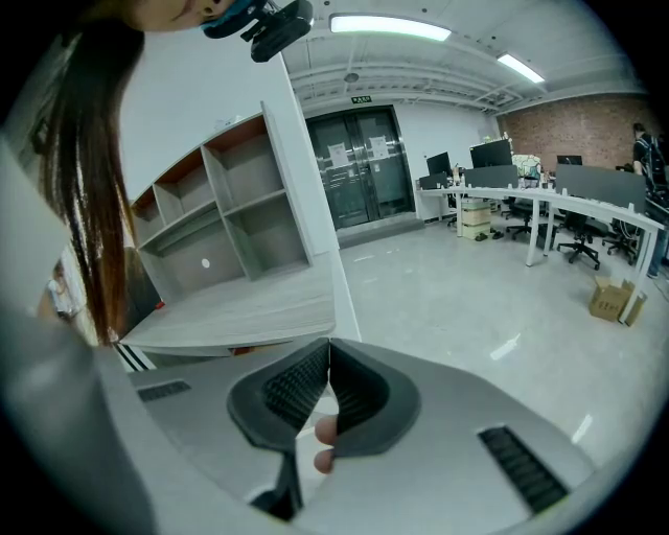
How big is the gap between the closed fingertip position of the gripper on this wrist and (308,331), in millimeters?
175

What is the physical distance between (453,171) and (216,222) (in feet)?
9.843

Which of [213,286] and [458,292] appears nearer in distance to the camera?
[213,286]

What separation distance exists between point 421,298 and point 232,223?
4.666 feet

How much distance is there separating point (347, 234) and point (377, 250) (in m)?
0.903

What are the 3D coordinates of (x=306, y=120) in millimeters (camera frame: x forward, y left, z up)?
(2463, 519, 2826)

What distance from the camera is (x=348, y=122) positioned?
251.4 centimetres

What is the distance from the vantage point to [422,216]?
307.1 centimetres

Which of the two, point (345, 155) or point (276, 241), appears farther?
point (345, 155)

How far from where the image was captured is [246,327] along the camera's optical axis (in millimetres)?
314

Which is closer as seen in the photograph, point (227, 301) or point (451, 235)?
point (227, 301)

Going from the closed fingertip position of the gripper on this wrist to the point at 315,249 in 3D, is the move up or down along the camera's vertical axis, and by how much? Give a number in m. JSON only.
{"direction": "up", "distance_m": 0.113}

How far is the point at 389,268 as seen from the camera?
1.870m

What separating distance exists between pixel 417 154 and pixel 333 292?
3674 millimetres

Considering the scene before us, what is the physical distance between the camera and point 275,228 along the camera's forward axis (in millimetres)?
620

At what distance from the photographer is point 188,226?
577 millimetres

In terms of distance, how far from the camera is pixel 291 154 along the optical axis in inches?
20.33

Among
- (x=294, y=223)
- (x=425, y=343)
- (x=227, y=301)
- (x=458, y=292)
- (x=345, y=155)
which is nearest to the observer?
(x=227, y=301)

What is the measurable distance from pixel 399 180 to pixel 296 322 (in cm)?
357.0

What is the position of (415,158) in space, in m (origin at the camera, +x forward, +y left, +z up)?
(2.664, -1.690, 2.158)

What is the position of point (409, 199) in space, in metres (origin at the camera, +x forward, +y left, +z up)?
(3.094, -1.655, 1.400)

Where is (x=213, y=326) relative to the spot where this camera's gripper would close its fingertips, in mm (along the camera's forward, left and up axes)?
(235, 308, -114)

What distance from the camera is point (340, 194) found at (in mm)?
3051

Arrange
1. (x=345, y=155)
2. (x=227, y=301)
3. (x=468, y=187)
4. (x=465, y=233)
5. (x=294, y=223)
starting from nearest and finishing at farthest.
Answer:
(x=227, y=301) → (x=294, y=223) → (x=468, y=187) → (x=465, y=233) → (x=345, y=155)

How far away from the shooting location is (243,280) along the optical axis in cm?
62.8

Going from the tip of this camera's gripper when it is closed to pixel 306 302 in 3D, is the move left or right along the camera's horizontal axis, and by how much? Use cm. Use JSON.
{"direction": "left", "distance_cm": 5.4}

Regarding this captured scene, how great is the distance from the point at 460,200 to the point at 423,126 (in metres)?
1.969
